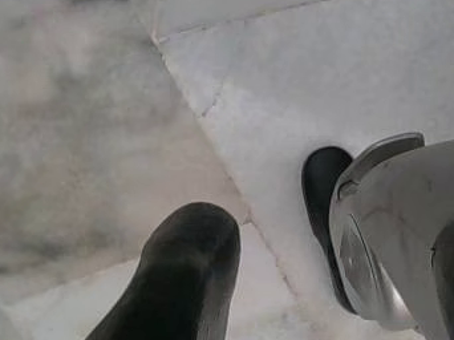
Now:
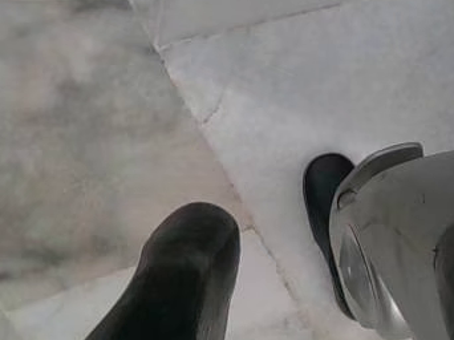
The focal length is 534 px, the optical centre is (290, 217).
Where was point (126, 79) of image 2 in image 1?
[124, 71]
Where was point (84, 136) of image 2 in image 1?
[81, 129]
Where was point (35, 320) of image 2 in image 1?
[32, 314]
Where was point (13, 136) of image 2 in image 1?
[10, 129]
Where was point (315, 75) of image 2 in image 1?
[314, 67]
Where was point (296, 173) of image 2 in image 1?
[295, 166]
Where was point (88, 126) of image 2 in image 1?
[85, 119]
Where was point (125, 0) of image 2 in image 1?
out of view
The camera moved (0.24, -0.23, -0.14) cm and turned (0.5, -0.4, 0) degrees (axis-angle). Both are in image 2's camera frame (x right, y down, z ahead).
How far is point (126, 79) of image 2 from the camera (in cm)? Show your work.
In image 1: (124, 71)
Lens distortion: small
With the camera's turn undone = (124, 71) rotated by (-0.5, 0.4, 0) degrees = (128, 76)
Shift in y = 76 - 79 = -3 px, too small to triangulate
Estimated depth ≈ 57.2 cm
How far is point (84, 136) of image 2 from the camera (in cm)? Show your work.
In image 1: (81, 129)
Lens distortion: small
With the camera's turn undone = (81, 129) rotated by (-0.5, 0.4, 0) degrees = (86, 134)
Shift in x = 86 - 84 = 2 px, too small to triangulate
Estimated depth ≈ 57.9 cm
